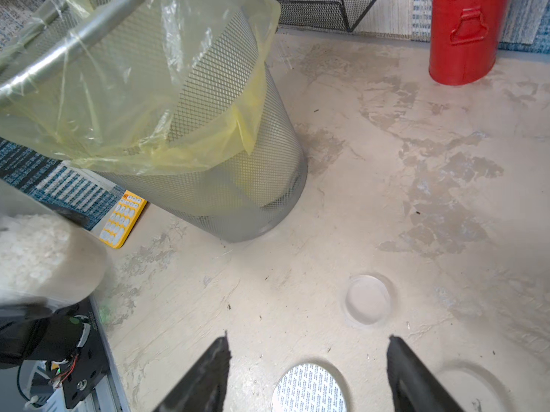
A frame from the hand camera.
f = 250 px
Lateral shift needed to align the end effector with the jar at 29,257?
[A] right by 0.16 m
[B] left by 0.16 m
[B]
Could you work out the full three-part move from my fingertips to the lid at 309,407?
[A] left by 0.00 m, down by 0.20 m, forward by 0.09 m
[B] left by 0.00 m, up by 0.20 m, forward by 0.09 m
[A]
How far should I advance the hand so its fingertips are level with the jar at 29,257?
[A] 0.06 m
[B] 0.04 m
[A]
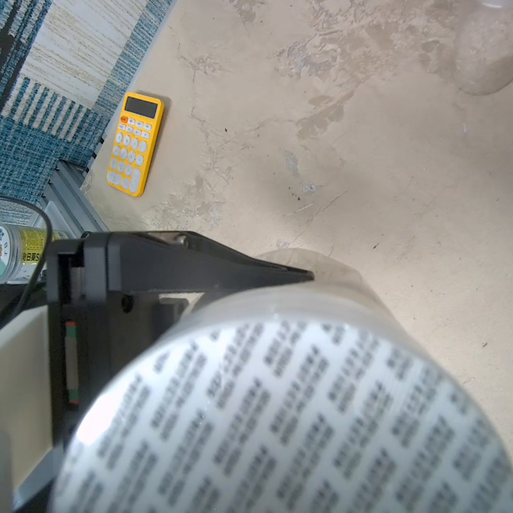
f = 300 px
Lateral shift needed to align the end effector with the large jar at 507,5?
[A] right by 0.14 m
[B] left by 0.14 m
[A]
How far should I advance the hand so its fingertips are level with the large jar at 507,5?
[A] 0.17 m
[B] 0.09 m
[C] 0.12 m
[A]
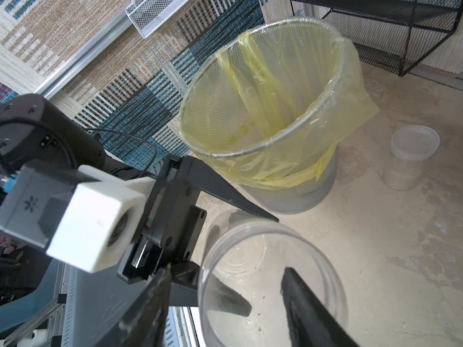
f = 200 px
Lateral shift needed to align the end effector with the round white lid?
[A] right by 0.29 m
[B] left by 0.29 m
[A]
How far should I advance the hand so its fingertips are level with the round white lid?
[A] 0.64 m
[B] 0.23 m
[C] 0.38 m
[B]
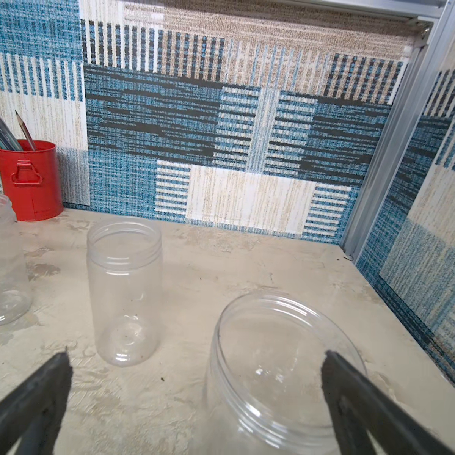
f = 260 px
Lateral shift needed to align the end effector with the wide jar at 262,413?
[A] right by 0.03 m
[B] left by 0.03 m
[A]
